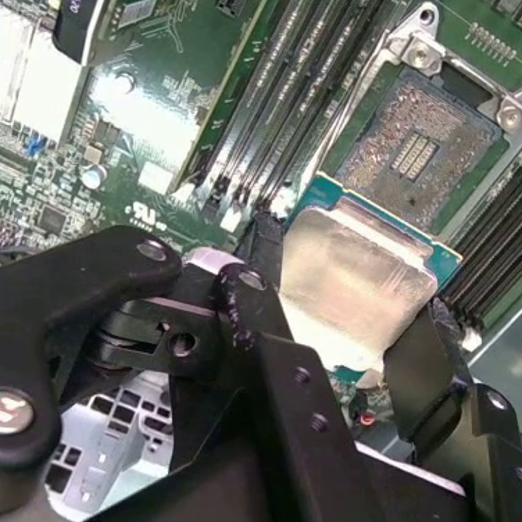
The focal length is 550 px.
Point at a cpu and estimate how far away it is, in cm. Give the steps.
Pixel: (356, 274)
Edges: (283, 243), (412, 320)
Apparent size = √((412 - 283)² + (320 - 243)²) = 150 px
Actual size ≈ 4.1 cm
Depth = focal length × actual size / apparent size = 550 × 4.1 / 150 = 15.0 cm
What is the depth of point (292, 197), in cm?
25.3
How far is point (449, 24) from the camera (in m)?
0.211
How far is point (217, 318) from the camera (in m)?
0.107
